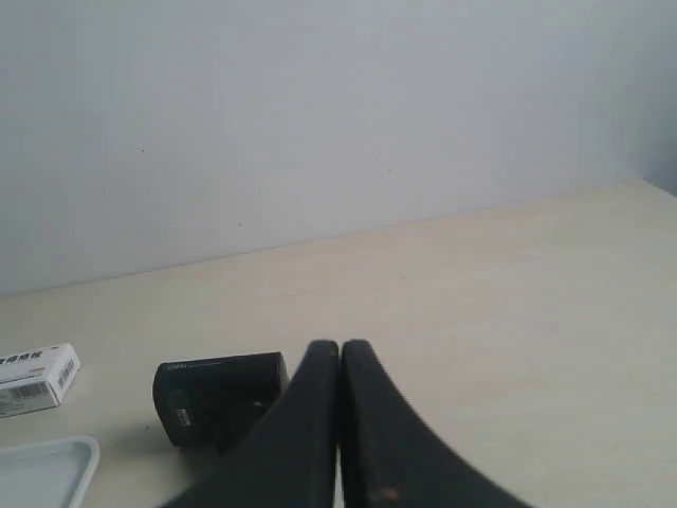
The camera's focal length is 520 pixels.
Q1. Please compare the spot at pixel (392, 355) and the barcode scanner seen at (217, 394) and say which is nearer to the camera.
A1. the barcode scanner seen at (217, 394)

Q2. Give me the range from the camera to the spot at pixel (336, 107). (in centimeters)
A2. ~63.8 cm

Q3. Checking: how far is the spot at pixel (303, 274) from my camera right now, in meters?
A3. ~0.635 m

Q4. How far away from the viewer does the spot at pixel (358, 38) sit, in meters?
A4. ~0.603 m

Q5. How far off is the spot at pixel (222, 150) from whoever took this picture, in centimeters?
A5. ~65.5 cm

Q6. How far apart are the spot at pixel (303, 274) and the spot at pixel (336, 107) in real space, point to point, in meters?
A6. ~0.209 m

